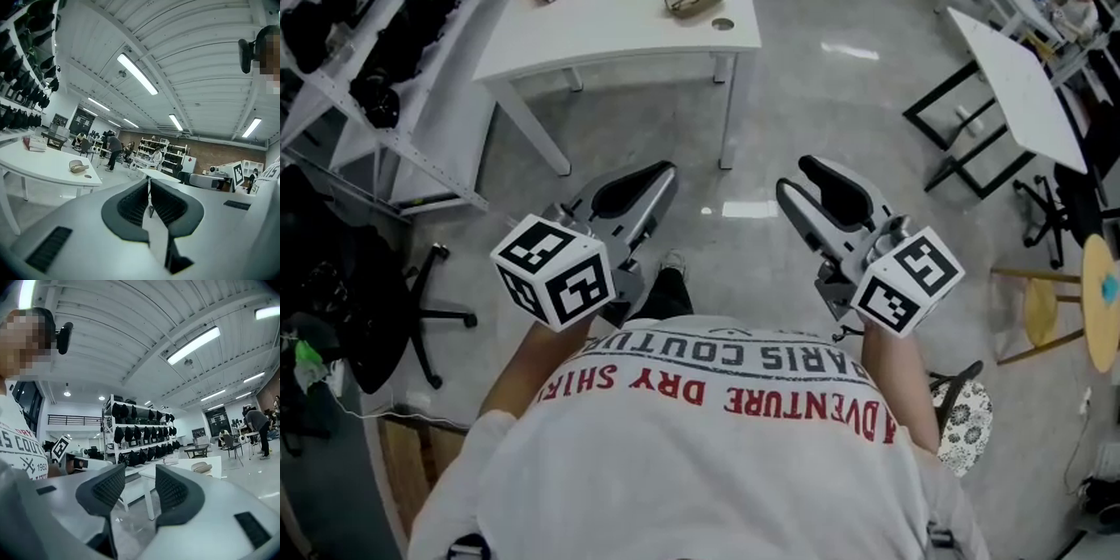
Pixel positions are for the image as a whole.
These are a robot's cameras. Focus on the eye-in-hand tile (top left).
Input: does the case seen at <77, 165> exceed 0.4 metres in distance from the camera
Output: Yes
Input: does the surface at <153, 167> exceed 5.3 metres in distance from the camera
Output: No
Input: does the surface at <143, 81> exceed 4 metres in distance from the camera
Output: No
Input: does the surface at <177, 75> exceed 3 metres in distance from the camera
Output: No
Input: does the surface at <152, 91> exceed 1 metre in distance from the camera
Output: Yes
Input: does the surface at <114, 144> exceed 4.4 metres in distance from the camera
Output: No
